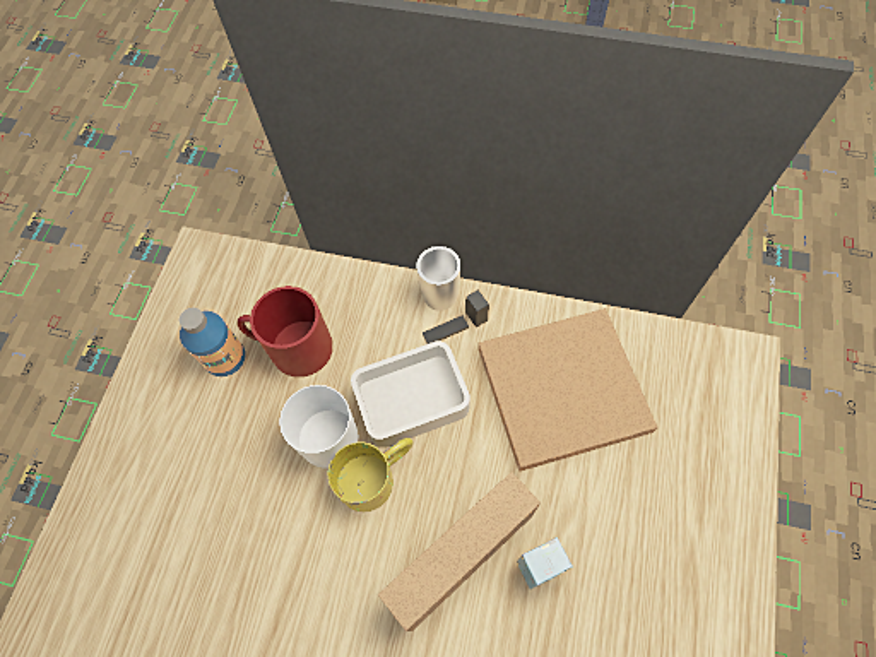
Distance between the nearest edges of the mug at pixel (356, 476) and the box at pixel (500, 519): 8.9 centimeters
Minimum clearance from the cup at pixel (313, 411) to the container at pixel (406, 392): 1.2 centimeters
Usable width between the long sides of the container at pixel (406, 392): 8.8 centimeters
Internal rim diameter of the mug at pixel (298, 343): 8.0 centimeters
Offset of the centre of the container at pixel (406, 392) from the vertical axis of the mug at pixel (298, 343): 17.6 centimeters
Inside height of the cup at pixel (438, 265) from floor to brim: 8.1 centimeters
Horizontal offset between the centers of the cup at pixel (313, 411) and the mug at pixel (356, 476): 7.9 centimeters
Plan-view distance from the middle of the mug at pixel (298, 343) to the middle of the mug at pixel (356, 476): 21.5 centimeters
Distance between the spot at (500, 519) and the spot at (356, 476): 21.3 centimeters
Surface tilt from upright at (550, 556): 90°
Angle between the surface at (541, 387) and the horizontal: 0°
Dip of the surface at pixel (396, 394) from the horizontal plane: 0°
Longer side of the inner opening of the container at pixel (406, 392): 12.5 centimeters
